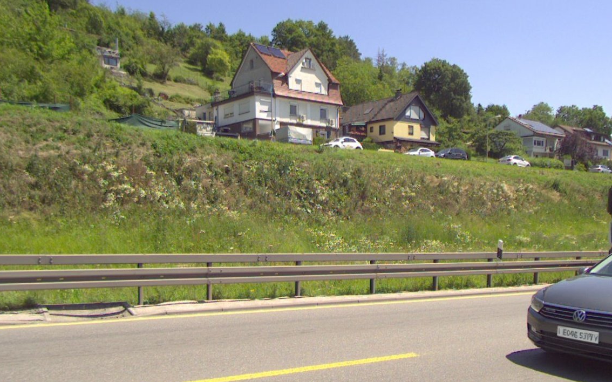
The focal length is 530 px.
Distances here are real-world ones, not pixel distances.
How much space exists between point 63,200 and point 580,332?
17753 mm

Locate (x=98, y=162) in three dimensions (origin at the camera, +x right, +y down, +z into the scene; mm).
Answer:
(-8498, -1138, 21641)

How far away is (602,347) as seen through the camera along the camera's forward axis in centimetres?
666

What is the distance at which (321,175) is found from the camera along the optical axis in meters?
29.2

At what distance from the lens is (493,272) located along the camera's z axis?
671 inches

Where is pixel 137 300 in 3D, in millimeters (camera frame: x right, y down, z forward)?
(-3042, 1902, 9405)

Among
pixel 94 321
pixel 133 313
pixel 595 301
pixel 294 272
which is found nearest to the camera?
pixel 595 301

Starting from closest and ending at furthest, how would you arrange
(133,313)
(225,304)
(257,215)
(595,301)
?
(595,301) < (133,313) < (225,304) < (257,215)

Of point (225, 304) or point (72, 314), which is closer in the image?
point (72, 314)

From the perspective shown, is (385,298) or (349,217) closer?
(385,298)

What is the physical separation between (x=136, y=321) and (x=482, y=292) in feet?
26.5

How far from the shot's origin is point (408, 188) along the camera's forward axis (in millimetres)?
34288

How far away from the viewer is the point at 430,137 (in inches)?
3055

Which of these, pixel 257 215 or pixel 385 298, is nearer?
pixel 385 298

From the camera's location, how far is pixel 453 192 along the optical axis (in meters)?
38.0

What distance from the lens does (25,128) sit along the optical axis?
22.1 meters

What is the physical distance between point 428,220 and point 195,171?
12478 millimetres

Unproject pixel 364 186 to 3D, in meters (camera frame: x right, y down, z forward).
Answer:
(3.31, -0.23, 30.38)

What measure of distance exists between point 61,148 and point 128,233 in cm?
665

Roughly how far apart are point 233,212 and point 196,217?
1.85m

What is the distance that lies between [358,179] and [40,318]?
24.2m

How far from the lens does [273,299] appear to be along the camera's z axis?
986 centimetres

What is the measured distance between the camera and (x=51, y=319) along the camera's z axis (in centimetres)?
764
